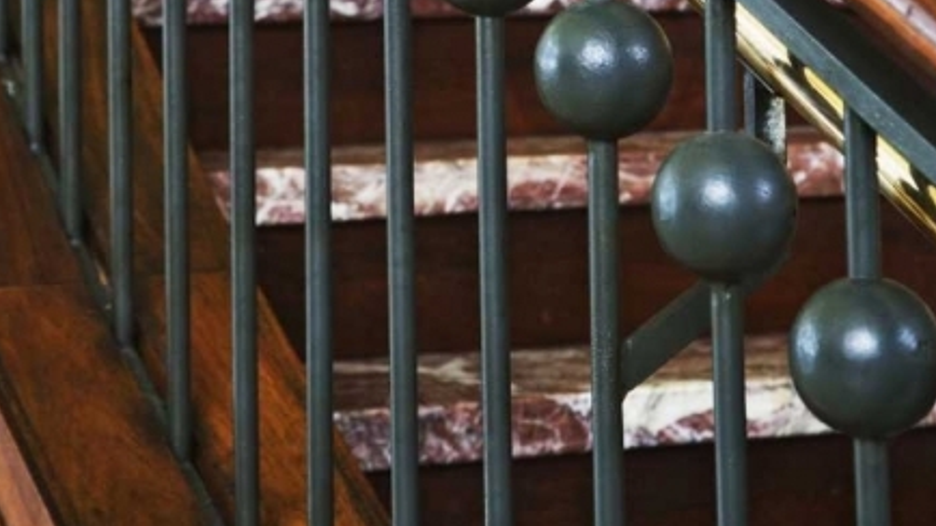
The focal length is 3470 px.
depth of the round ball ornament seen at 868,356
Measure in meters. 1.89 meters
